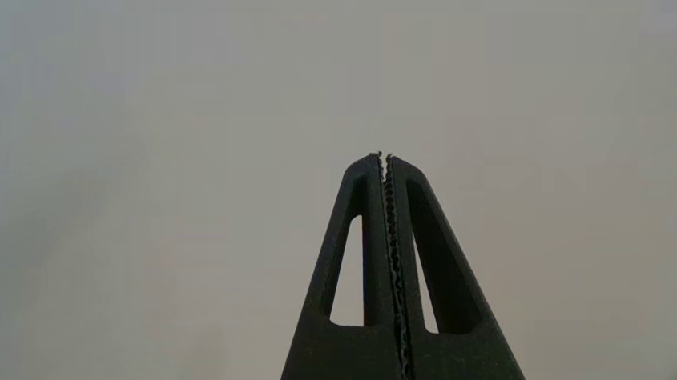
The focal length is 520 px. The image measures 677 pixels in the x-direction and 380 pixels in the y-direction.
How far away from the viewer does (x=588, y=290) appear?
34.8cm

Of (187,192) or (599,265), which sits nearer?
(187,192)

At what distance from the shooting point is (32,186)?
9.70 inches

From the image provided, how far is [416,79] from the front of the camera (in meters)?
0.253

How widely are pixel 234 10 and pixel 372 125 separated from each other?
8.4cm

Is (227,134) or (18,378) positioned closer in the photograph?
(227,134)

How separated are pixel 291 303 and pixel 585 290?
0.649ft

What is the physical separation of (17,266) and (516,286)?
29.7 cm

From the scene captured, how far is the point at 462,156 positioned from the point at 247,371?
0.215 meters

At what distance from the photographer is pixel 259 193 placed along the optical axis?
0.264 meters

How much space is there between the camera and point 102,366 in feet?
1.114

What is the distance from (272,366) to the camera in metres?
0.361

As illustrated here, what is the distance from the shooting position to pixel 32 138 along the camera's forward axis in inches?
9.55

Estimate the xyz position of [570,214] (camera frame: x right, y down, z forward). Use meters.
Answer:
(0.136, 0.014, 0.303)

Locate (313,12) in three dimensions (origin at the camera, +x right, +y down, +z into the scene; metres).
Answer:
(-0.012, -0.083, 0.242)

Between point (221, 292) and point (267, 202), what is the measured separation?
0.074 metres

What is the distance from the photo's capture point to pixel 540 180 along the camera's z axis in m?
0.289

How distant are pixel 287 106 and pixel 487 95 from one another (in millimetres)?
102

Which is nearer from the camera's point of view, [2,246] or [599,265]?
[2,246]

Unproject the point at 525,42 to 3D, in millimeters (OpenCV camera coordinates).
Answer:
(96, -76, 268)

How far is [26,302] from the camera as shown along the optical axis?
0.961 feet
